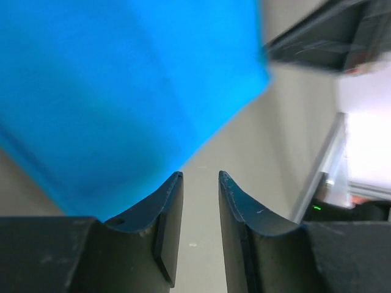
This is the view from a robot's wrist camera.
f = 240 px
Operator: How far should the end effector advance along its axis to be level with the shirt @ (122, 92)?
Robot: The shirt @ (122, 92) is 1.7 in ahead.
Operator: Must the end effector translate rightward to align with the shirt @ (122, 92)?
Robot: no
